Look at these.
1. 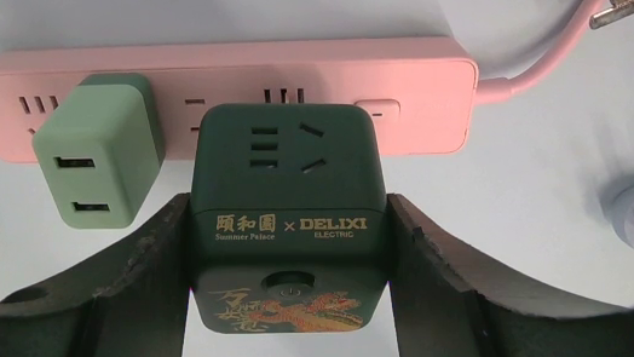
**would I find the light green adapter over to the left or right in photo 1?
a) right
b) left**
b

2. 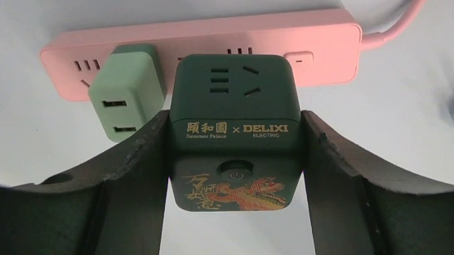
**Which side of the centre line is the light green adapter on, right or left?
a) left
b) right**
a

